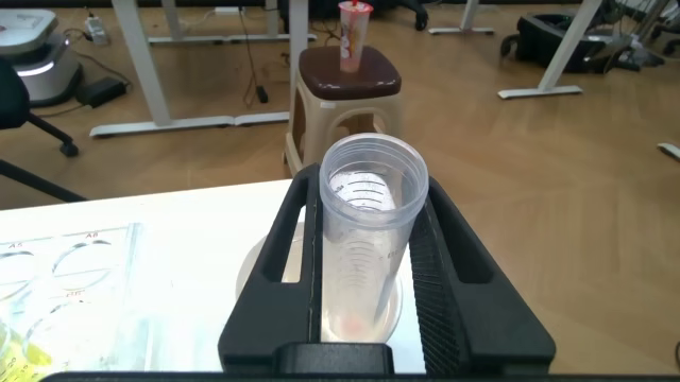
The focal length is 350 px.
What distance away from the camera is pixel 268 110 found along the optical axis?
1.70 meters

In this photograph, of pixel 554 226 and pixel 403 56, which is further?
pixel 403 56

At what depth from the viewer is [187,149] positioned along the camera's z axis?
1.44 metres

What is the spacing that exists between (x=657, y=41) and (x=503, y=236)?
9.045ft

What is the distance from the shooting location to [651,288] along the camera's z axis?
1.13m

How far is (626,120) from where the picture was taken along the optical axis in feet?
6.15

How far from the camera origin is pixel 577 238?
4.133ft

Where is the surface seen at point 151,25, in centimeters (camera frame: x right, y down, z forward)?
(-127.2, -115.8, 233.6)

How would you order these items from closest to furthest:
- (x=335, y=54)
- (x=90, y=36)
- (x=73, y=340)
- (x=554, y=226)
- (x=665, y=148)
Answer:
(x=73, y=340) < (x=335, y=54) < (x=554, y=226) < (x=665, y=148) < (x=90, y=36)

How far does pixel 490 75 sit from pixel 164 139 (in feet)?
6.17

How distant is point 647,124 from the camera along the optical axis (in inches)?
73.07

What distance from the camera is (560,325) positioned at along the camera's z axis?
1.02 metres

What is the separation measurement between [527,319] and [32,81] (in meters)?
2.01

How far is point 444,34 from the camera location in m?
2.54

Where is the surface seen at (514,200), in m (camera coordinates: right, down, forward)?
(0.710, 0.020, 1.373)

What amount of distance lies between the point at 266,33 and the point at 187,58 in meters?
0.59

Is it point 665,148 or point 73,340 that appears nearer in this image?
point 73,340

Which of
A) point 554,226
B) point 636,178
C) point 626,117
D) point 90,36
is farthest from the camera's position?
point 90,36

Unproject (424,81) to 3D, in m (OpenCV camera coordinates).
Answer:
(0.509, -0.665, 2.007)

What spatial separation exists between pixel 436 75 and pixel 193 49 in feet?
4.89

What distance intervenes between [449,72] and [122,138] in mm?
1806

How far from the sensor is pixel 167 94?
1.74 metres

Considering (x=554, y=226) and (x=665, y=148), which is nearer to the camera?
(x=554, y=226)
